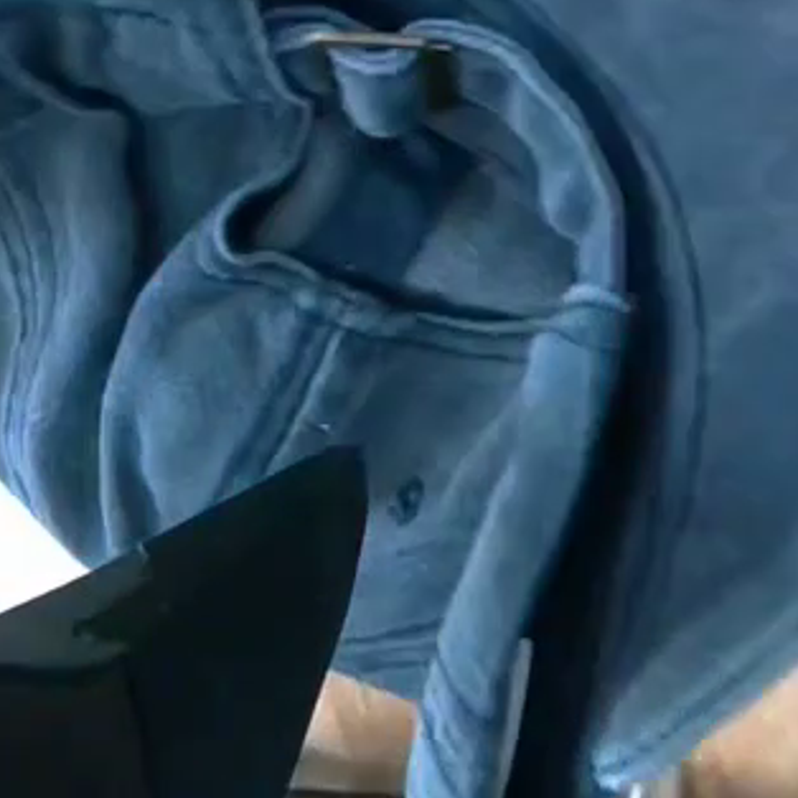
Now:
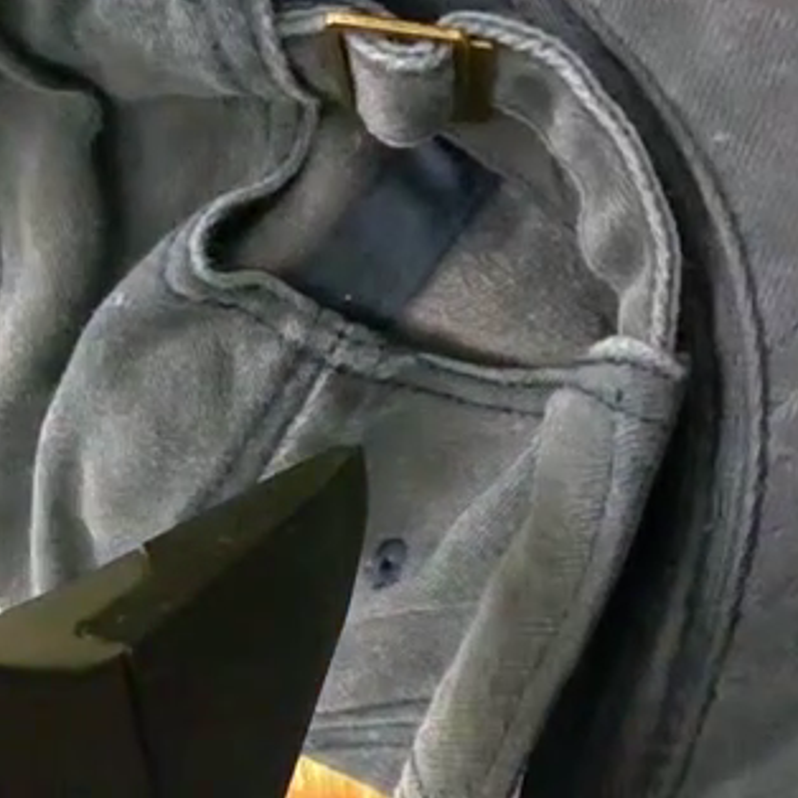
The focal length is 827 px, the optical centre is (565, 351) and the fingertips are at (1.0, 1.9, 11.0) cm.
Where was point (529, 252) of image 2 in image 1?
[505, 218]
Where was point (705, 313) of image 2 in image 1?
[648, 257]
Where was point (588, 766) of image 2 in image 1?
[584, 636]
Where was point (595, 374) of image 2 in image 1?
[566, 318]
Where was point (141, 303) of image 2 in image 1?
[176, 286]
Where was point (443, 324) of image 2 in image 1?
[435, 285]
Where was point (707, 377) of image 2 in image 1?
[653, 310]
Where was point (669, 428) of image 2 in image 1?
[623, 355]
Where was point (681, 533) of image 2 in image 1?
[640, 443]
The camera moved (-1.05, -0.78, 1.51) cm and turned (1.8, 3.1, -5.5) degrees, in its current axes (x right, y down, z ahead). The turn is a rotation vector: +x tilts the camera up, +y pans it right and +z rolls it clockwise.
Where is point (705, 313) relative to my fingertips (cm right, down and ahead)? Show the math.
Same point in image 1: (648, 257)
Lens distortion: small
With the camera's turn undone = (648, 257) rotated by (-1.8, -3.1, 5.5) degrees = (610, 290)
Shift in x = 610 − 705 = -95 px
Pixels from centre = 610 − 565 = 45 px
Depth = (focal length × move right − pixels from centre × move ahead) / shift = (827 × (-1.05) − 45 × 1.51) / (-95) = (-868.35 − 67.95) / (-95) = -936.3 / (-95) = 9.9 cm
Right of the camera = (x − centre x) × depth / focal length = (705 − 565) × 9.9 / 827 = 1.7 cm
Down from the camera = (y − centre y) × depth / focal length = (313 − 351) × 9.9 / 827 = -0.5 cm
From the fingertips = (right, down, depth) − fingertips = (1.7, -0.5, 9.9) − (1.0, 1.9, 11.0) = (0.7, -2.4, -1.1) cm
Would the fingertips close on that exact spot? no
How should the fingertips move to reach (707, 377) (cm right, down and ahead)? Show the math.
Same point in image 1: (653, 310)
Lens distortion: small
With the camera's turn undone = (653, 310) rotated by (-1.8, -3.1, 5.5) degrees = (610, 343)
Shift in x = 610 − 707 = -97 px
Pixels from centre = 610 − 565 = 45 px
Depth = (focal length × move right − pixels from centre × move ahead) / shift = (827 × (-1.05) − 45 × 1.51) / (-97) = (-868.35 − 67.95) / (-97) = -936.3 / (-97) = 9.7 cm
Right of the camera = (x − centre x) × depth / focal length = (707 − 565) × 9.7 / 827 = 1.7 cm
Down from the camera = (y − centre y) × depth / focal length = (377 − 351) × 9.7 / 827 = 0.3 cm
From the fingertips = (right, down, depth) − fingertips = (1.7, 0.3, 9.7) − (1.0, 1.9, 11.0) = (0.7, -1.6, -1.3) cm
Would the fingertips close on that exact spot? no
